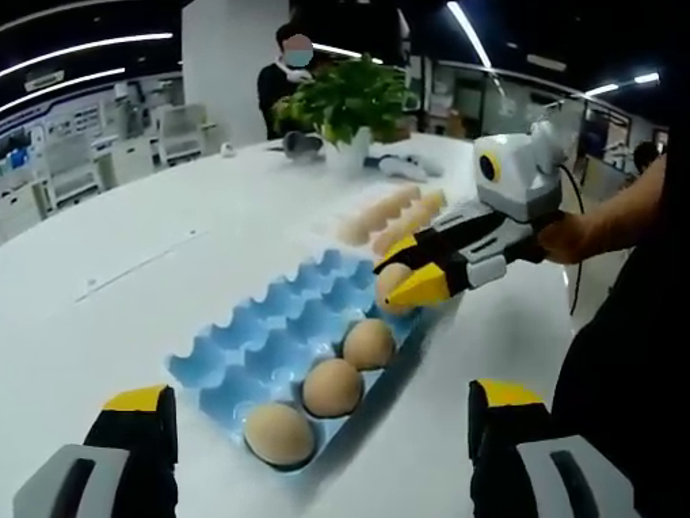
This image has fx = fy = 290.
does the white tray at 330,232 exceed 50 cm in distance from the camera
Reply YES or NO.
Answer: NO
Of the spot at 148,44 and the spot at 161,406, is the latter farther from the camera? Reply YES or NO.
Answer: NO
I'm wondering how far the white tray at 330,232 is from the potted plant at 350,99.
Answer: ~43.1 cm
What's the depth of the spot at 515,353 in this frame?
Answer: Somewhere near 25.0 cm.
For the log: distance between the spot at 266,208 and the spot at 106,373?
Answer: Best guess: 41.2 cm.
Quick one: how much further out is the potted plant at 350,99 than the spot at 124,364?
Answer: Close to 42.0 cm.
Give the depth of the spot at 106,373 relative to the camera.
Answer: Depth: 19.3 cm.
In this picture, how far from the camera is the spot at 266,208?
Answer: It's 53.5 cm away.
